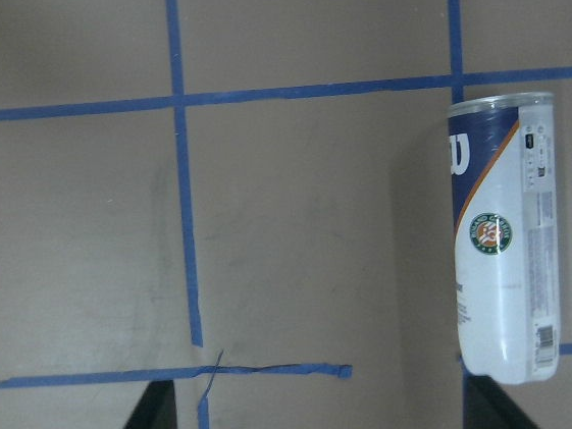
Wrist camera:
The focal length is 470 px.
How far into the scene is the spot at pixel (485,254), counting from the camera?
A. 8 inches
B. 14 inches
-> B
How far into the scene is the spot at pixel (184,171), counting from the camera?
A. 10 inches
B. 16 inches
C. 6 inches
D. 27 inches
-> B
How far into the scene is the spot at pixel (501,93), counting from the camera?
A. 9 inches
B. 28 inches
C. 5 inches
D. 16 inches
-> D
